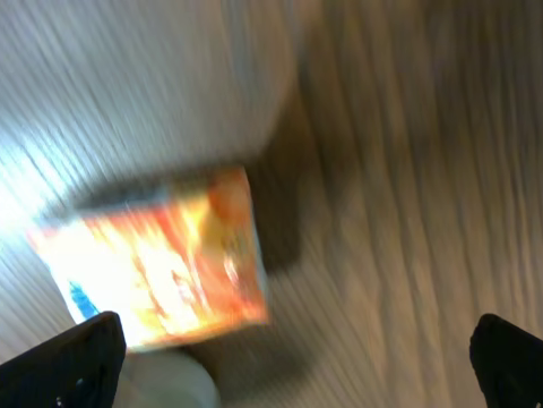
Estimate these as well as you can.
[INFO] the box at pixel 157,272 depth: 0.13 m
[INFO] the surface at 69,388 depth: 0.08 m
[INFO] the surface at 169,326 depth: 0.14 m
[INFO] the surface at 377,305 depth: 0.17 m
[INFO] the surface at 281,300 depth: 0.17 m
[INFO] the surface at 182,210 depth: 0.12 m
